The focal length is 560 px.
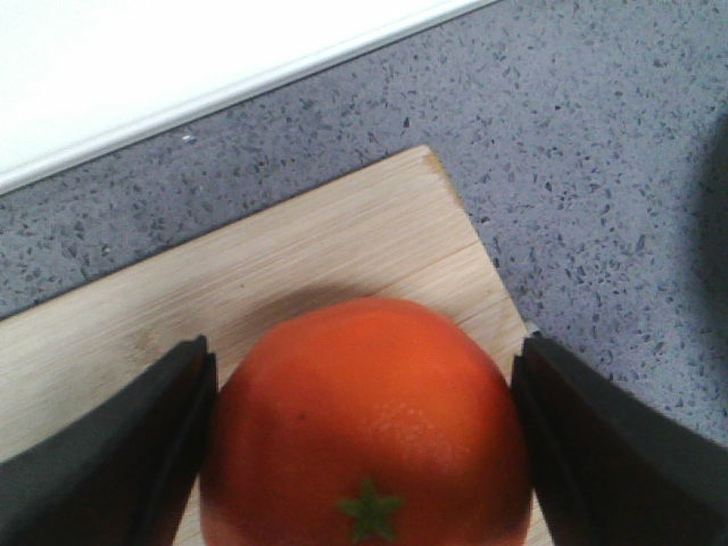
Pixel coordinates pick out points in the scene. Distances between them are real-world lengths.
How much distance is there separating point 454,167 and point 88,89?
117mm

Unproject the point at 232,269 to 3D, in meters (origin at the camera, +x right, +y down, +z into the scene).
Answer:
(-0.037, 0.006, 0.154)

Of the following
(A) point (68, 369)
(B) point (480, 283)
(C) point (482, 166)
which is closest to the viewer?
(A) point (68, 369)

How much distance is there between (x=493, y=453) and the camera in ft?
0.31

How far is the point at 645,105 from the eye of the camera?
20.6cm

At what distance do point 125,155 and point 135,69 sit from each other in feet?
0.09

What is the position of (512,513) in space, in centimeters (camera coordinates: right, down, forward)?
(2.5, 4.5, 9.6)

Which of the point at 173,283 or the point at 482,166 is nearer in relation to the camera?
the point at 173,283

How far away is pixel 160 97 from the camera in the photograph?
0.564 feet

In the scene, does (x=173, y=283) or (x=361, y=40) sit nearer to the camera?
(x=173, y=283)

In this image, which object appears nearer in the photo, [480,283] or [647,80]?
[480,283]

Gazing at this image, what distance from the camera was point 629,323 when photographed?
18.8 centimetres

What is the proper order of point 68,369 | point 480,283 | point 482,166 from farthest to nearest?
point 482,166 > point 480,283 > point 68,369

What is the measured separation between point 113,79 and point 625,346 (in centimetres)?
18.4

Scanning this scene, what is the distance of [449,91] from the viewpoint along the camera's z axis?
0.20m

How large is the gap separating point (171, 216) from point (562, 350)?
0.12 m

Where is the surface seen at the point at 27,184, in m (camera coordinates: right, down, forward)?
(-0.099, -0.018, 0.165)

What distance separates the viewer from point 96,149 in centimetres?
15.9

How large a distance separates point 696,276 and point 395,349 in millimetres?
144

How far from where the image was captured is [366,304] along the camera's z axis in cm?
12.0

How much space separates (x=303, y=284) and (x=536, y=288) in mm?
79

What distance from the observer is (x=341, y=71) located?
0.19 metres

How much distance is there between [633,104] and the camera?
0.21 meters
